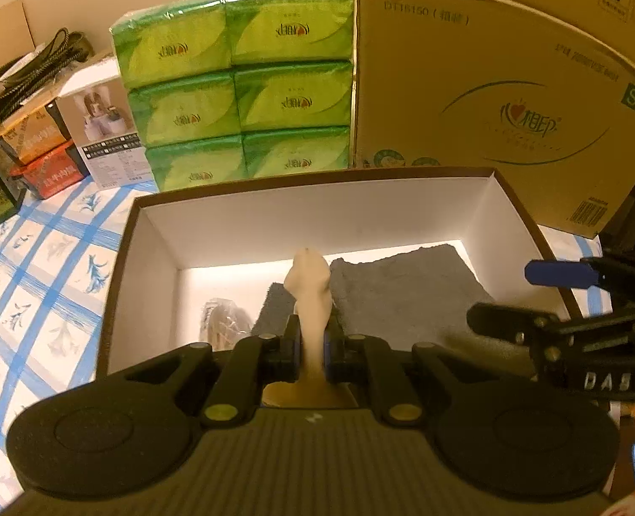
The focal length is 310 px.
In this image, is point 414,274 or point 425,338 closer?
point 425,338

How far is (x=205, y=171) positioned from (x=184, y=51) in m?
0.162

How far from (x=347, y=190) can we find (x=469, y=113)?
16.7 cm

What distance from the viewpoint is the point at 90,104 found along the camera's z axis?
0.987 feet

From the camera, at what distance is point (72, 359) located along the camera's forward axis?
26.5 cm

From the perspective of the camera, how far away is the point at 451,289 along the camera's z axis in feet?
0.973

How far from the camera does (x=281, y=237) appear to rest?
309 mm

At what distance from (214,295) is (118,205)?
23.5 centimetres

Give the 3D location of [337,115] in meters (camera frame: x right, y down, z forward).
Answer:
(0.023, -0.168, 0.345)

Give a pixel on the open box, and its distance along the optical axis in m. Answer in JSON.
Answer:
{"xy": [117, 282], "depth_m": 0.201}

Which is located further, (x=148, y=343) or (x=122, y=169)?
(x=122, y=169)

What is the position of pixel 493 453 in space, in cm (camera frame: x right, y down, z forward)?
(3.2, 3.7, 4.3)

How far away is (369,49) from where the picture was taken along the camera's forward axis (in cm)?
26.4

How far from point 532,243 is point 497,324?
13.5 centimetres

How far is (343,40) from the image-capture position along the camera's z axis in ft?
0.897

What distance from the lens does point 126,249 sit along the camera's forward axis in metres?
0.220

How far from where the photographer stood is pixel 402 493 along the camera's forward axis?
0.128 ft

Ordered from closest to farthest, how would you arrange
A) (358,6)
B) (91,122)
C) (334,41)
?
(358,6) → (334,41) → (91,122)

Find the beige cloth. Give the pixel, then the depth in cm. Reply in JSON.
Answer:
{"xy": [309, 282], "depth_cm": 15.7}
